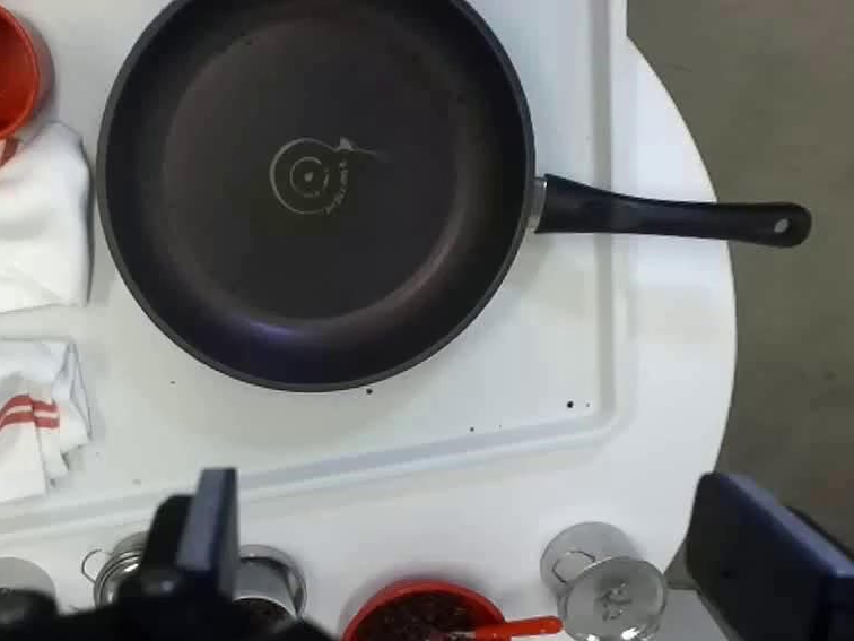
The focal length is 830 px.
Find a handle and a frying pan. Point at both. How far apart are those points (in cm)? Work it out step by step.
Handle: pixel (582, 207), depth ≈ 60.4 cm
Frying pan: pixel (327, 196), depth ≈ 64.4 cm
Difference in the image plane ≈ 18.6 cm
Depth difference = 64.4 - 60.4 = 4.0 cm
Total distance = sqrt(difference in the image plane^2 + depth difference^2) = sqrt(18.6^2 + 4.0^2) = 19.0 cm
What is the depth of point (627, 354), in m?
0.709
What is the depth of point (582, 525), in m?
0.799
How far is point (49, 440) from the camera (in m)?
0.712
